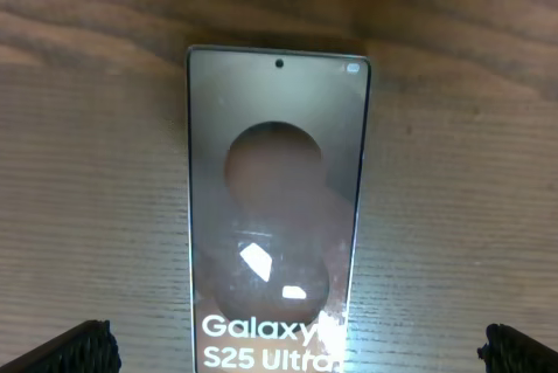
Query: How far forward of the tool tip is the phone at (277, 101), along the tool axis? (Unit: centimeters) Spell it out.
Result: Nine centimetres
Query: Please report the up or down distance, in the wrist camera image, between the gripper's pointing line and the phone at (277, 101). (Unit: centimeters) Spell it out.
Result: Up four centimetres
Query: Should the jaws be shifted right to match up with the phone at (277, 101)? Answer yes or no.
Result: No
